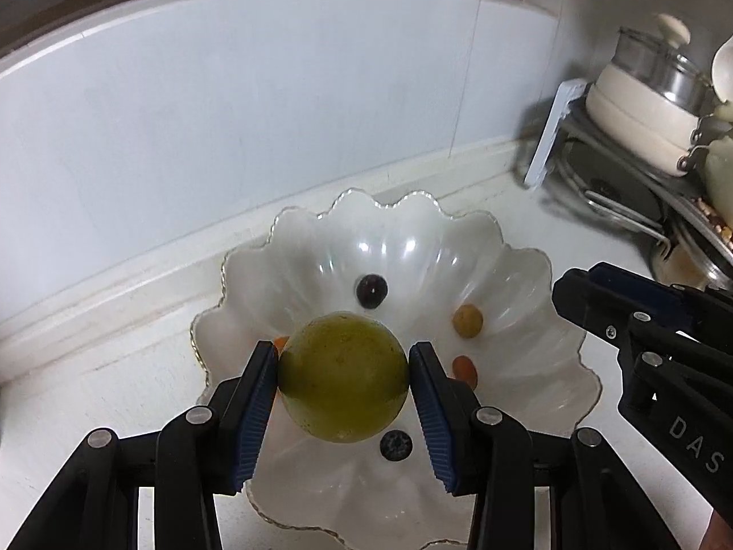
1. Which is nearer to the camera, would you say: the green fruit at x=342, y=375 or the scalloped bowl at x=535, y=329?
green fruit
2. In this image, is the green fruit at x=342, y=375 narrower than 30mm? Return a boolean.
False
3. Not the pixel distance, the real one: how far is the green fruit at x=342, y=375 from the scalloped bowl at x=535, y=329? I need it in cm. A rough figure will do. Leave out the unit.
22
